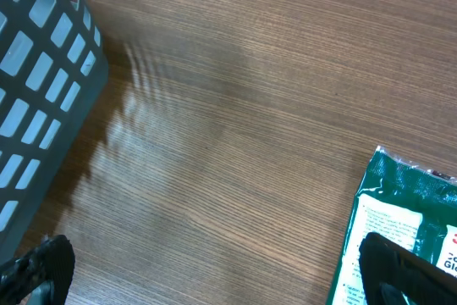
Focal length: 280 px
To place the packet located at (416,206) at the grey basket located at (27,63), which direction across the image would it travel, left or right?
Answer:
Left
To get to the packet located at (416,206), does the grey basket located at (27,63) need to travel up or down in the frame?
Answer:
Down
